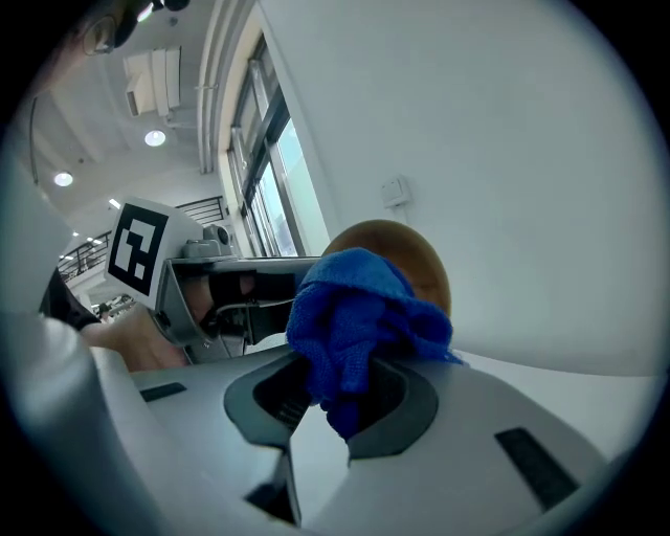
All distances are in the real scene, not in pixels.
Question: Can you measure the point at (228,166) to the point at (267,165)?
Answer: The vector from the point at (228,166) to the point at (267,165) has a length of 110.9 in.

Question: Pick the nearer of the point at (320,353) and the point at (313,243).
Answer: Between the point at (320,353) and the point at (313,243), the one closer to the camera is the point at (320,353).

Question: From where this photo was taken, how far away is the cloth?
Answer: The cloth is at a depth of 3.2 in.

